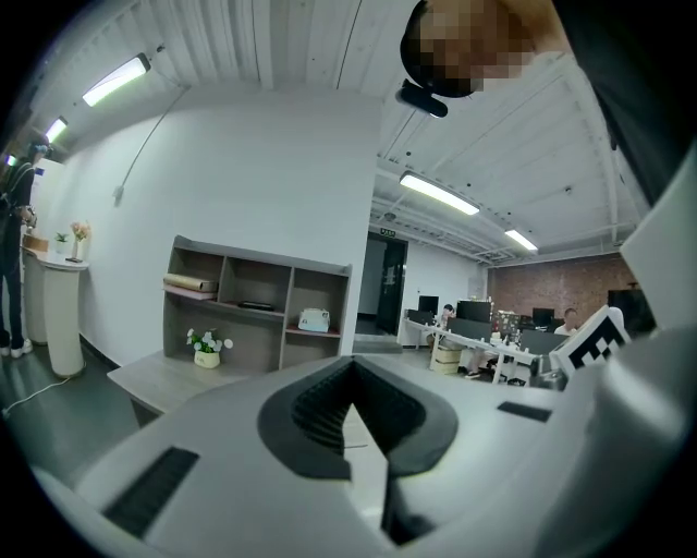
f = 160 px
camera proximity pixel (377, 179) vs pixel (303, 355) = Pixel (303, 355).
depth reading for pixel (437, 335) = 2.50 m.
pixel (414, 290) distance to camera = 3.62 m.
pixel (285, 296) distance from lens = 0.75 m.
